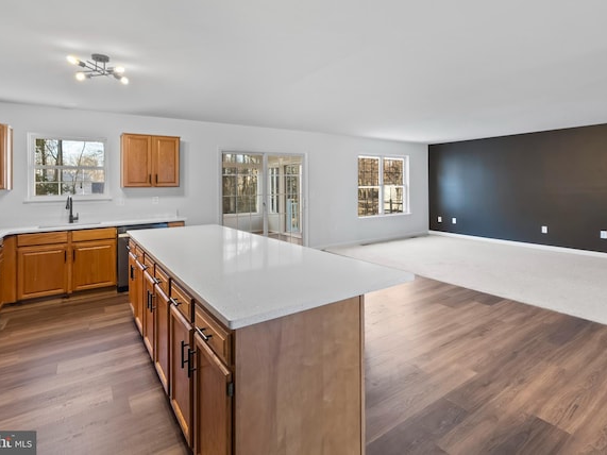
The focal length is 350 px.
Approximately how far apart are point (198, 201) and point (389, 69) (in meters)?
3.62

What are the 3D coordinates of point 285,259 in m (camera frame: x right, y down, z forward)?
(-0.10, 0.19, 2.03)

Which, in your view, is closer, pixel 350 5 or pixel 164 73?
pixel 350 5

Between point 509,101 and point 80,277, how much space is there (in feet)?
18.7

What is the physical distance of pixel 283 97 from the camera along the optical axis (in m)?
4.22

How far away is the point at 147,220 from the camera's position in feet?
15.0

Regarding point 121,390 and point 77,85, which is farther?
point 77,85

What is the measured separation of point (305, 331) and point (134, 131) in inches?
189

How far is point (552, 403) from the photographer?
2.09 metres

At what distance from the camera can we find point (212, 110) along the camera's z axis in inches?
190

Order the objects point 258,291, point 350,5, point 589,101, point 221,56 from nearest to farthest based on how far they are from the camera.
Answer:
point 258,291
point 350,5
point 221,56
point 589,101

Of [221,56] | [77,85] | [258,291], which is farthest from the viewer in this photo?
[77,85]

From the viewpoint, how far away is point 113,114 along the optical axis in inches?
193

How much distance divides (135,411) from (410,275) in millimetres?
1751

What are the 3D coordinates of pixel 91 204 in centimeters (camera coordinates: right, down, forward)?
(-288, -31, 480)

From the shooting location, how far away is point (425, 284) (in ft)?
15.1

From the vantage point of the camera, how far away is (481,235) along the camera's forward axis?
801cm

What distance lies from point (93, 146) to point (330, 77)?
343 cm

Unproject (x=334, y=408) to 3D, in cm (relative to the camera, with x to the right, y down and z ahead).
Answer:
(13, 74, 143)

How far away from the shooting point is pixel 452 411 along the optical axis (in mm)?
2021

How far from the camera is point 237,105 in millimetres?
4612

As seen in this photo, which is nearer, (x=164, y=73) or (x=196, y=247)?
(x=196, y=247)

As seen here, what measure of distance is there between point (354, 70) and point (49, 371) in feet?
11.3
